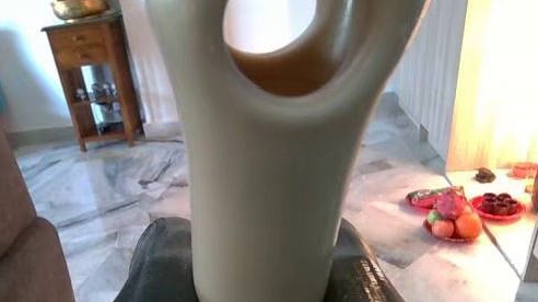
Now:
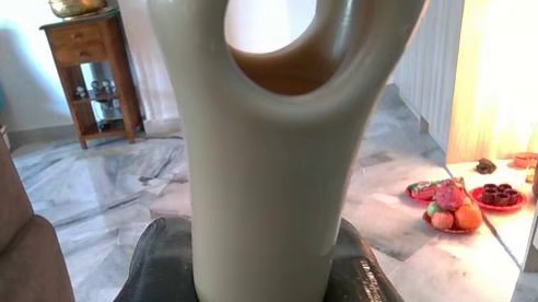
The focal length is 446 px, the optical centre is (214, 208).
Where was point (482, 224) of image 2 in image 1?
[482, 233]
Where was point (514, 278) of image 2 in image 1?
[514, 288]
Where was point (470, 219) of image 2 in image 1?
[471, 228]
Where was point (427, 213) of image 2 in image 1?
[427, 221]
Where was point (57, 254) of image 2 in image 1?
[59, 256]
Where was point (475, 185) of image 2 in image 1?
[474, 194]
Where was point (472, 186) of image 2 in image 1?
[472, 195]
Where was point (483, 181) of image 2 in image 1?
[483, 190]
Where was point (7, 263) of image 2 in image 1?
[9, 265]
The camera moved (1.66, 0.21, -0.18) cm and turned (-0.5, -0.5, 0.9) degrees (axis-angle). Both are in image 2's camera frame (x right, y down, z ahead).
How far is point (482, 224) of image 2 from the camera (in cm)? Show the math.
Match in image 1: (482, 233)
Lens distortion: small
Without the rotation = (482, 233) rotated by (0.5, 0.5, -0.9) degrees = (488, 225)
Disparity in x = 488 - 482 = 6 px, too small to triangulate
Depth by eye ≈ 137.6 cm
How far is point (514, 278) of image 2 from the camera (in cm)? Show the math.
Match in image 1: (514, 288)
Lens distortion: small
Without the rotation = (514, 288) rotated by (0.5, 0.5, -0.9) degrees = (520, 280)
Disparity in x = 520 - 514 = 6 px, too small to triangulate
Depth by eye ≈ 116.8 cm
